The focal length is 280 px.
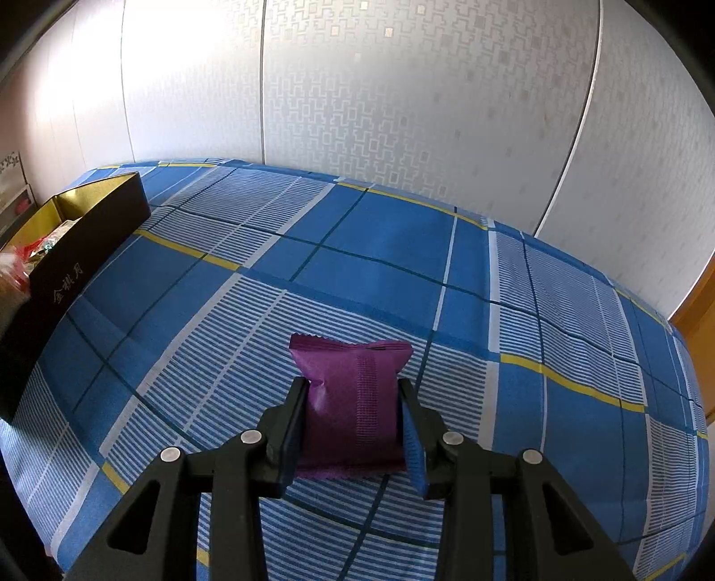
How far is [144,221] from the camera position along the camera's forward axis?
8.56 inches

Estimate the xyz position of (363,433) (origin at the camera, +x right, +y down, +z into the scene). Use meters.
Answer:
(0.004, 0.041, 0.087)

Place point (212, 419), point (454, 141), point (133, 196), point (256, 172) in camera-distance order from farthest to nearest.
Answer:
1. point (256, 172)
2. point (454, 141)
3. point (133, 196)
4. point (212, 419)

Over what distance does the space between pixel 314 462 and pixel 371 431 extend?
0.024 m

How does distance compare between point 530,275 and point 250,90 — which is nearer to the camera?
point 530,275

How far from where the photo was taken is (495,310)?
170mm

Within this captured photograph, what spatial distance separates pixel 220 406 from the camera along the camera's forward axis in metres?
0.116

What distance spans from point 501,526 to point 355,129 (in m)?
0.375

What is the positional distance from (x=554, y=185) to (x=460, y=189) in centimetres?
12.2

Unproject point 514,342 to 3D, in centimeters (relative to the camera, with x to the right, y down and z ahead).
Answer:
(10.4, 1.9, 15.3)

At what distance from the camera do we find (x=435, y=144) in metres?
0.258

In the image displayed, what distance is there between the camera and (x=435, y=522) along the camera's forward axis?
0.087 metres

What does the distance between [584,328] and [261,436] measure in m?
0.240

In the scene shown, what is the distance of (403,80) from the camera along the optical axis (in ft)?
0.702

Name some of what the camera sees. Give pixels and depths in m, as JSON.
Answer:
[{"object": "white panelled wall", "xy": [402, 111], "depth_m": 0.243}, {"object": "purple snack packet", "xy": [353, 402], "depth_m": 0.090}, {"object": "blue checked cloth", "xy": [380, 250], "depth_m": 0.200}]

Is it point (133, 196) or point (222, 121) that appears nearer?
point (133, 196)

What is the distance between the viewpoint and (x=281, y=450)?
67mm

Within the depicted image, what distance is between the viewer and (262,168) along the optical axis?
29.1 cm
